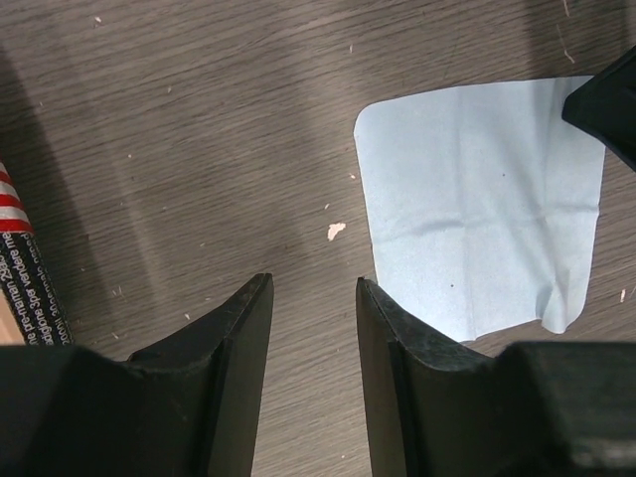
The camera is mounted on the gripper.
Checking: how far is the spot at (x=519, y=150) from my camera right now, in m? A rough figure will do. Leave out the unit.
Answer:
0.20
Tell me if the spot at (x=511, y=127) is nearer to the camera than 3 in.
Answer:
No.
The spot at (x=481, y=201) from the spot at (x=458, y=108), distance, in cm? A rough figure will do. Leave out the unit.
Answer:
5
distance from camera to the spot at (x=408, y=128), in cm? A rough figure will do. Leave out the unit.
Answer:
18
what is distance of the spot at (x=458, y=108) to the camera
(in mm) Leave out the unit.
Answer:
185
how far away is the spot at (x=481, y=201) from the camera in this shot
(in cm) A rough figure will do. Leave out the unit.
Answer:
20
